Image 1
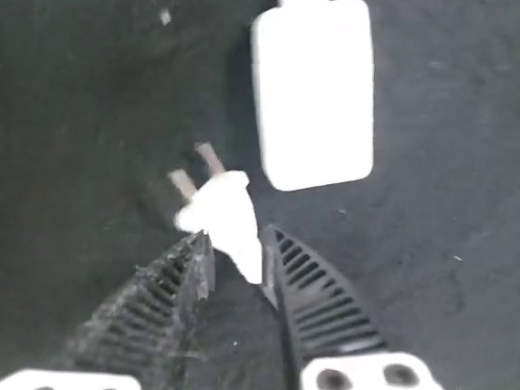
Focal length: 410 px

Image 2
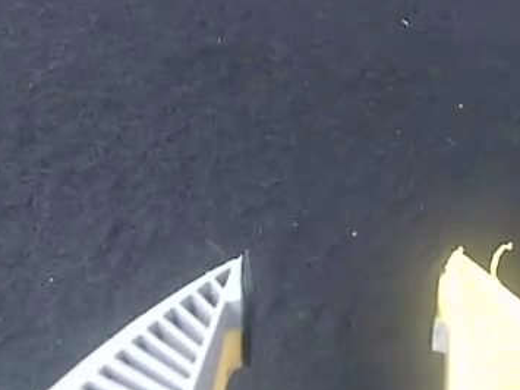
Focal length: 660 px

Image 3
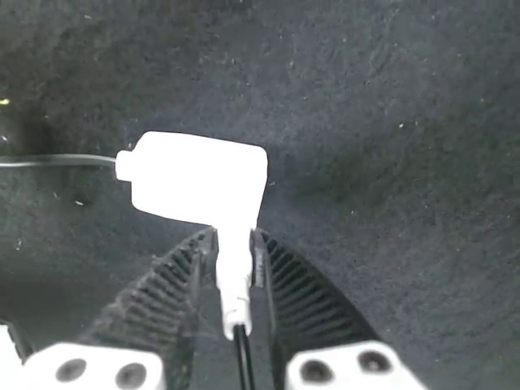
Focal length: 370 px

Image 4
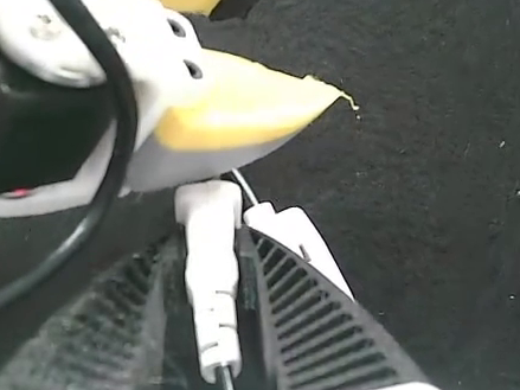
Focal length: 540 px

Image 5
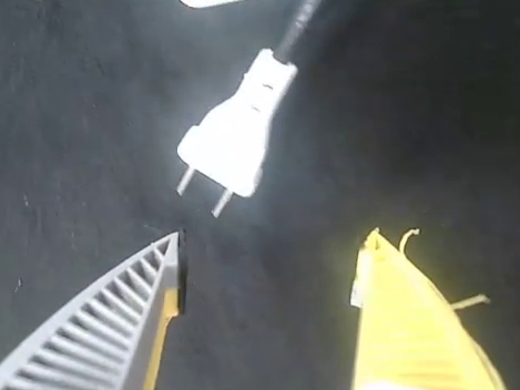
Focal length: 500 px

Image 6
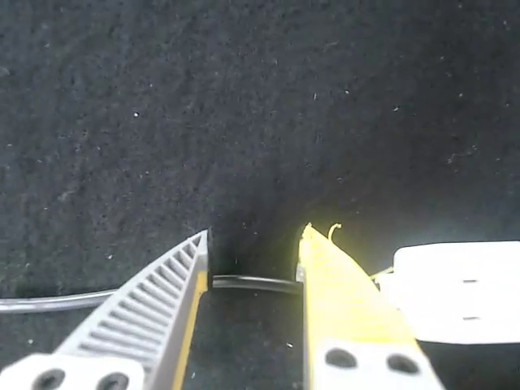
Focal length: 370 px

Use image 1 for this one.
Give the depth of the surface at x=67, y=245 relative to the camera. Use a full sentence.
From where the picture was taken, the surface at x=67, y=245 is about 13.5 centimeters away.

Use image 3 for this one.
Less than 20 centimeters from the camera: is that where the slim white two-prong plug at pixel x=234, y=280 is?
Yes.

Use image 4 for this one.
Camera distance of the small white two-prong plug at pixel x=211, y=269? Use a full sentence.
The small white two-prong plug at pixel x=211, y=269 has a depth from the camera of 11.7 centimeters.

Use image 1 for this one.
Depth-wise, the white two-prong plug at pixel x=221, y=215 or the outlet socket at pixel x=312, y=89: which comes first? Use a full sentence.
Looking at the white two-prong plug at pixel x=221, y=215 and the outlet socket at pixel x=312, y=89, the camera sits closer to the outlet socket.

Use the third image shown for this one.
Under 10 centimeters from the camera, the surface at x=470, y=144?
No.

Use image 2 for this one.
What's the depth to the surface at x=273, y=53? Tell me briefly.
The surface at x=273, y=53 is at a depth of 24.9 centimeters.

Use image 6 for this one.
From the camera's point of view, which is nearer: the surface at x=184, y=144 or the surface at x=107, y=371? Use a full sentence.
Of the surface at x=107, y=371 and the surface at x=184, y=144, the one nearer the lens is the surface at x=107, y=371.

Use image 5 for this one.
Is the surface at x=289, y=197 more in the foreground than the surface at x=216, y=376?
Yes.

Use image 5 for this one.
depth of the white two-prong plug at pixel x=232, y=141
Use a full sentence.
In camera coordinates, the white two-prong plug at pixel x=232, y=141 has a depth of 12.7 centimeters.

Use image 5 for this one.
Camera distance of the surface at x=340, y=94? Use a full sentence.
The image puts the surface at x=340, y=94 at a depth of 13.0 centimeters.

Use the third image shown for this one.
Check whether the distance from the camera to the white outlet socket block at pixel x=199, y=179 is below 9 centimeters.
No.

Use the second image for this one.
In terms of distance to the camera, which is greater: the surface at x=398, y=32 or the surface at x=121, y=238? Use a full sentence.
Of the surface at x=398, y=32 and the surface at x=121, y=238, the one farther from the camera is the surface at x=398, y=32.

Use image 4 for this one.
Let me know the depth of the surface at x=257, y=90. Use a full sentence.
The surface at x=257, y=90 has a depth from the camera of 11.8 centimeters.

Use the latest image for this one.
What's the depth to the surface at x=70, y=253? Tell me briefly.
The depth of the surface at x=70, y=253 is 13.1 centimeters.

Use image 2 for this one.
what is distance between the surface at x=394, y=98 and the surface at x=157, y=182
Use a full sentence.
The real-world distance between the surface at x=394, y=98 and the surface at x=157, y=182 is approximately 8.8 centimeters.

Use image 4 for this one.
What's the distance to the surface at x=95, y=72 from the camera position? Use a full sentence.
Looking through the camera, the surface at x=95, y=72 is about 8.4 centimeters away.

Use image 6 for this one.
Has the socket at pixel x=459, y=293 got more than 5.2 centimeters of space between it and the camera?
Yes.

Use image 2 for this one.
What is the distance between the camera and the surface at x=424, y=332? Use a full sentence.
The camera sees the surface at x=424, y=332 at a depth of 19.0 centimeters.

